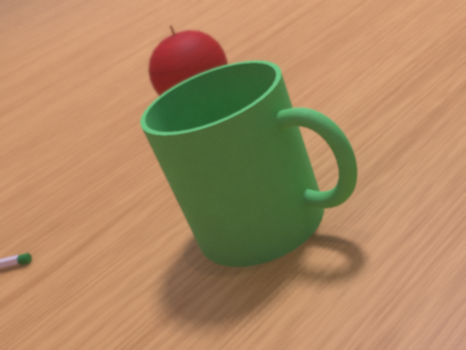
> What distance is there between the mug at 245,162 and the spot at 194,49? Give it in mm.
259 mm
> How far off is the mug at 245,162 from whoever took this picture? Give it in mm.
289 mm
> Could you check if the spot at 261,260 is closer to the camera than 190 mm? True or false?
False
> From the camera, how far is the spot at 258,153? Give it in mm.
290 mm
> What's the straight distance from the spot at 207,81 over to the spot at 261,260? Give it in mm.
118 mm
> Is the spot at 306,160 further back in the scene than the spot at 194,49? True or false?
False
> Given the spot at 201,89 and the spot at 217,129, return the one farther from the camera.
The spot at 201,89
> what's the real distance the spot at 306,160 to the spot at 258,153
Give it in mm.
44 mm
